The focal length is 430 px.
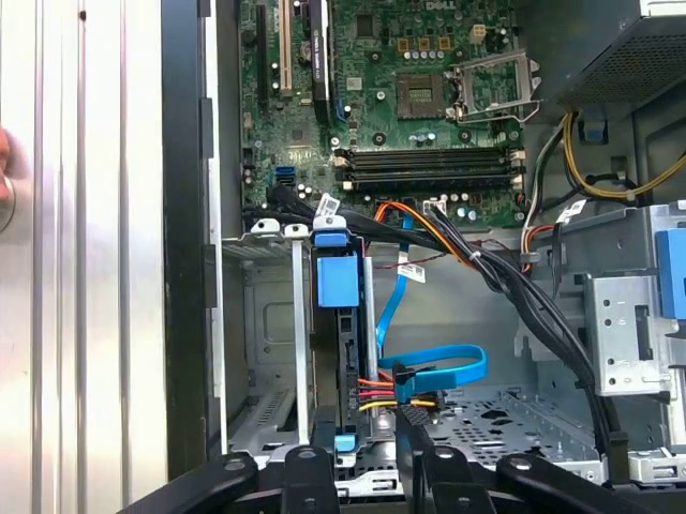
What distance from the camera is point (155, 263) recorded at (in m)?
0.381

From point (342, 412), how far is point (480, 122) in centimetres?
28.0

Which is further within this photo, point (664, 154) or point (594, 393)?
point (664, 154)

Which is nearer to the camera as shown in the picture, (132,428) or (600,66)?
(600,66)

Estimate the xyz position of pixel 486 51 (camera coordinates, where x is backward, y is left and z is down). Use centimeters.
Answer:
(-37.5, -12.9, -18.8)

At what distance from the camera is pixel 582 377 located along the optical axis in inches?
9.64

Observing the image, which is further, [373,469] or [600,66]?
[600,66]

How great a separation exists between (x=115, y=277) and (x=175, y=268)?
214 millimetres

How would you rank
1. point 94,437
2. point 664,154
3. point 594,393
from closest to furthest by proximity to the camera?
point 594,393, point 664,154, point 94,437

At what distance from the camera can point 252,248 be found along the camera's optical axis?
28.3cm

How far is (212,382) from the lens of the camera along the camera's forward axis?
0.687 ft

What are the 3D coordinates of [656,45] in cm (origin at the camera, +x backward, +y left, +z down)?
(-26.0, -19.5, -13.5)

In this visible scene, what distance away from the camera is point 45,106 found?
0.392 m

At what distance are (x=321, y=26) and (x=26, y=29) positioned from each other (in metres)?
0.302

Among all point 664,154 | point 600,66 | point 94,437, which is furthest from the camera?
point 94,437

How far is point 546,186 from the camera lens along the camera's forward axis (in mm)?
376

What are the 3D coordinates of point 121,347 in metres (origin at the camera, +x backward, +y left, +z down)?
(-0.377, 0.196, 0.075)

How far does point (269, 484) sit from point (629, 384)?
0.199 meters

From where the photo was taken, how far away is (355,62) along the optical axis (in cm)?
37.6

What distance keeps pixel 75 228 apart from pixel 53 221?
0.022 m

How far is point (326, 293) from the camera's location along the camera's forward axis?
0.222 metres

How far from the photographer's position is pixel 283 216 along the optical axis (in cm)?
31.2

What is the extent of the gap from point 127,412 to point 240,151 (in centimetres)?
25.1
